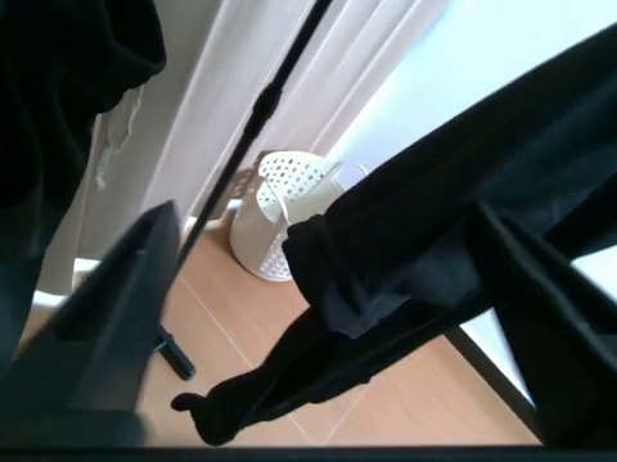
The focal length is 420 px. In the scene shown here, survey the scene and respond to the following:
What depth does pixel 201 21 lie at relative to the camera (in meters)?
0.633

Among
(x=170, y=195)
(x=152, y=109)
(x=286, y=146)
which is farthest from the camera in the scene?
(x=286, y=146)

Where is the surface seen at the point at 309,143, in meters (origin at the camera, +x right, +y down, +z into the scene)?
(0.001, -0.322, 1.525)

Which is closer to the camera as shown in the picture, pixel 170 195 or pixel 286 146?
pixel 170 195

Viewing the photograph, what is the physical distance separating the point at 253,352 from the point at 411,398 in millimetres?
623

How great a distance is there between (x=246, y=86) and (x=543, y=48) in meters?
0.913

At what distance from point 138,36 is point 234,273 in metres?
1.154

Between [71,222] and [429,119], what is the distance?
1.190 m

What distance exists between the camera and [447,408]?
1.545 m

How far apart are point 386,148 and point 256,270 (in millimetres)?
690

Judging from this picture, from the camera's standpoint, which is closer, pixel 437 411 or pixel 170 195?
pixel 170 195

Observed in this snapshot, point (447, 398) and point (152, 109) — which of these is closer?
point (152, 109)

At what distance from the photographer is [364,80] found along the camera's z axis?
4.537ft

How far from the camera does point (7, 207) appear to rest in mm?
229

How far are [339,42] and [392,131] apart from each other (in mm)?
557

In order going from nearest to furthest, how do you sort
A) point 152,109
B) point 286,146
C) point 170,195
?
1. point 152,109
2. point 170,195
3. point 286,146

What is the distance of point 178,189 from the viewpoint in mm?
1103

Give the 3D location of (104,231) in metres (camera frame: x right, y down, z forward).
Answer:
(-0.503, 0.001, 1.009)

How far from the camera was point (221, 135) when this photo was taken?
101.8cm

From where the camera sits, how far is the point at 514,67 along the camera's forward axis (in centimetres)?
129.1

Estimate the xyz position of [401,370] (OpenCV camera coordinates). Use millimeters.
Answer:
(342, 513, 1540)

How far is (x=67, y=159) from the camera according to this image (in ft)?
0.899

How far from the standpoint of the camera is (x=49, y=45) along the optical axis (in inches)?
7.92
